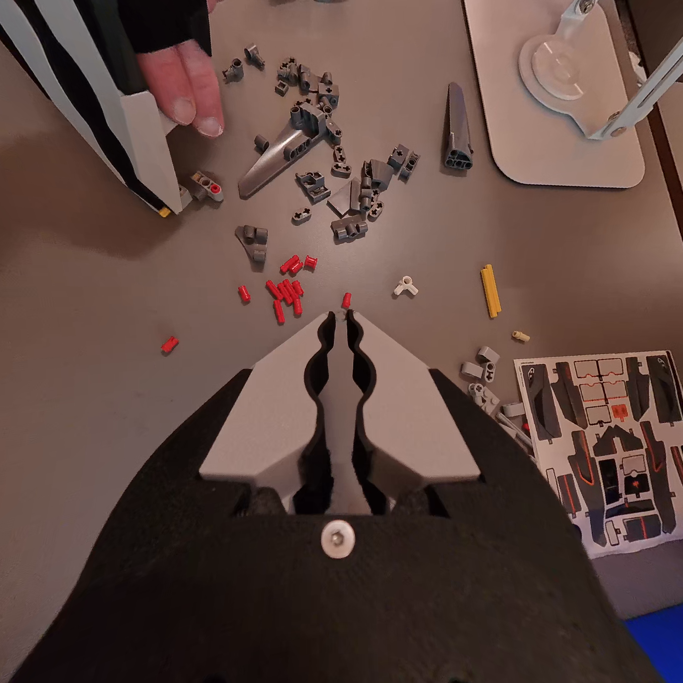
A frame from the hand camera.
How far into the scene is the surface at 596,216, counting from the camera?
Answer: 26.5 cm
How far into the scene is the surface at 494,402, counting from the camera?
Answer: 21.2 cm
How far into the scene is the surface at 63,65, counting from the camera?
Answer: 13.7 cm
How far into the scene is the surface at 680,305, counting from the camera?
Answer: 26.7 cm
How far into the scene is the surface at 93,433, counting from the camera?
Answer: 16.8 cm
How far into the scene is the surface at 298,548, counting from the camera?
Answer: 4.8 cm
